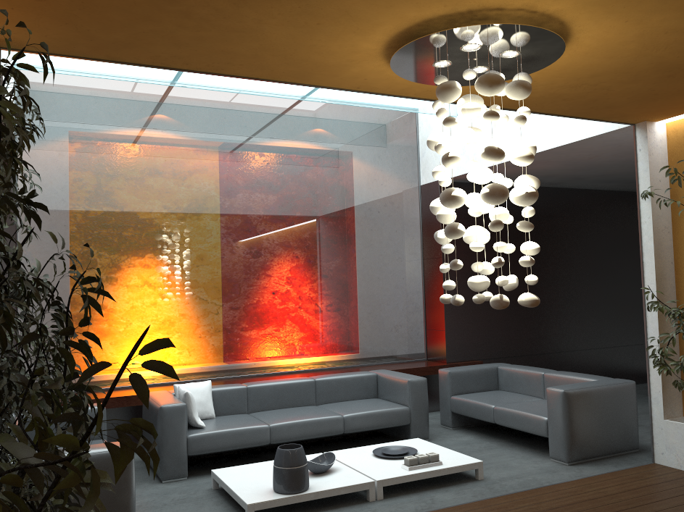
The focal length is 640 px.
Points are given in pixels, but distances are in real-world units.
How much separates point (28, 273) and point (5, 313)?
5.1 inches

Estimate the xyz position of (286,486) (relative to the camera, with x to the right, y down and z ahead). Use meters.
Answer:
(-0.40, 1.65, 4.61)

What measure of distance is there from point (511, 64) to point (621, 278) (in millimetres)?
6964

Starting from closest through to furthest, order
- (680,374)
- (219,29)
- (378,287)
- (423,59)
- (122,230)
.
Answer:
(219,29) < (423,59) < (680,374) < (122,230) < (378,287)

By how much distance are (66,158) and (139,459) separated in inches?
129

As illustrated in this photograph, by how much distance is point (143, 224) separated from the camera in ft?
23.9

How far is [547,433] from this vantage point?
5.81 m

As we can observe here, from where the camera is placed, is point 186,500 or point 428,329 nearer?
point 186,500

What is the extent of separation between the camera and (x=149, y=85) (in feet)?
24.3

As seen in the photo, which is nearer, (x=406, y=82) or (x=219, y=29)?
(x=219, y=29)

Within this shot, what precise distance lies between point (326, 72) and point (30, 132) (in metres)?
2.02

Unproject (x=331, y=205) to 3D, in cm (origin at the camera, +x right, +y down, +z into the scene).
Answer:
(-14, -66, 831)

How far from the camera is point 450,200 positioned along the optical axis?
137 inches

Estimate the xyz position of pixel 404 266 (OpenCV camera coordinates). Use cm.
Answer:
(85, 15, 872)

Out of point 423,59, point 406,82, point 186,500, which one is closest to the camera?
point 423,59

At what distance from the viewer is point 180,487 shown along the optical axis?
5.40 m

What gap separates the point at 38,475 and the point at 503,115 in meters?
3.51

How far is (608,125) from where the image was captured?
5984 mm

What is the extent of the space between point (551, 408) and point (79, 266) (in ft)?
16.5

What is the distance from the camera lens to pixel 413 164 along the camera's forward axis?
350 inches

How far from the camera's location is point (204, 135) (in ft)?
25.1

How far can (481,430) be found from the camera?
23.3ft
